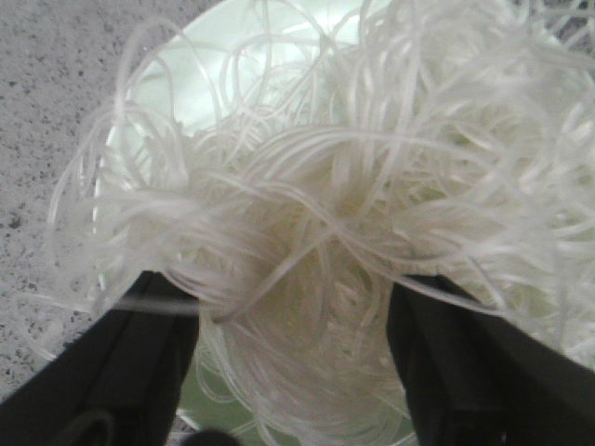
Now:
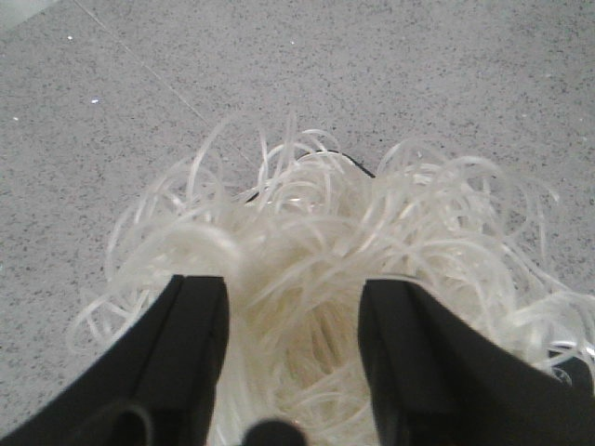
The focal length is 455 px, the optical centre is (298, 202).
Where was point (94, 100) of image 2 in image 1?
out of view
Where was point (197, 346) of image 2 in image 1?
on the gripper
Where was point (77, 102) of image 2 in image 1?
out of view
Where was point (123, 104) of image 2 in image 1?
out of view
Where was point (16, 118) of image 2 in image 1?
out of view
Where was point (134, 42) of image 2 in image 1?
out of view
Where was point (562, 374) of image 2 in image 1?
out of view
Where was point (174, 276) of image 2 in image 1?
on the gripper
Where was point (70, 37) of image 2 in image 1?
out of view
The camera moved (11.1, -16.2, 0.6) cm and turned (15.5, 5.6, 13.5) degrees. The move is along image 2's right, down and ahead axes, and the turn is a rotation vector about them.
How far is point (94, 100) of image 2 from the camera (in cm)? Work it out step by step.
In image 1: out of view, so can't triangulate
Depth by eye ~ 33.2 cm
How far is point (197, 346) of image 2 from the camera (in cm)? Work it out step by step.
In image 1: it moves with the camera, so can't triangulate
Depth by eye ~ 8.7 cm
